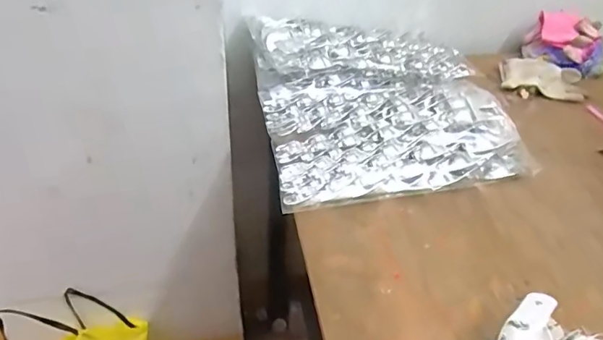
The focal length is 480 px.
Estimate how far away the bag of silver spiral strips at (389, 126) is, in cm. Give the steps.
Endpoints: (264, 121), (514, 123)
Physical size ≈ 33.0 cm
Size in the image = sqrt((514 - 264)^2 + (123 - 121)^2) = 250 px
Distance from the camera = focal length * physical size / size in the image = 480 * 33.0 / 250 = 63.4 cm
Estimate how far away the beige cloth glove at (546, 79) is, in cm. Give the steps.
Endpoints: (500, 73), (585, 92)
Physical size ≈ 13.9 cm
Size in the image = sqrt((585 - 500)^2 + (92 - 73)^2) = 87 px
Distance from the camera = focal length * physical size / size in the image = 480 * 13.9 / 87 = 76.7 cm
